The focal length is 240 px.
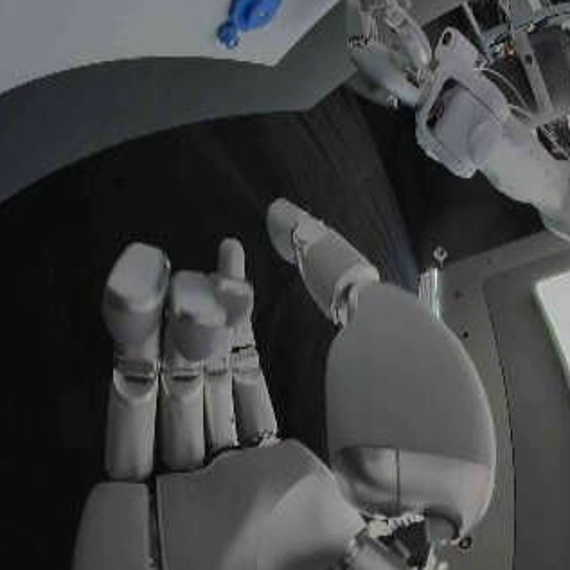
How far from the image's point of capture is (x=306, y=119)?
140.5cm

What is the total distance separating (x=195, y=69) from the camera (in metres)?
0.248

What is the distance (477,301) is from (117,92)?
10.067 feet

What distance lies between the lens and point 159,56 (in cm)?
18.7

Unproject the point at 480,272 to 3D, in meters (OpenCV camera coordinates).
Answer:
(2.255, -0.148, 2.261)

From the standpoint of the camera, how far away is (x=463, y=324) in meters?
2.275

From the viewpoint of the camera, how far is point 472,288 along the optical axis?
7.593 ft

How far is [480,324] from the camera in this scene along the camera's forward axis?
2.051 meters

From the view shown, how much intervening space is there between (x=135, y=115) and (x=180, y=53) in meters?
0.089

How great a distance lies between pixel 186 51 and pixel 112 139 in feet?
0.427

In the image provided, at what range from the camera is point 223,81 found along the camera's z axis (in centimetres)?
31.9

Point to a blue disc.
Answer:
[256,4]

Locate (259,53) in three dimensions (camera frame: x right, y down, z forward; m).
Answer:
(-0.035, -0.277, 0.299)

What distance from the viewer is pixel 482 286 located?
7.138ft
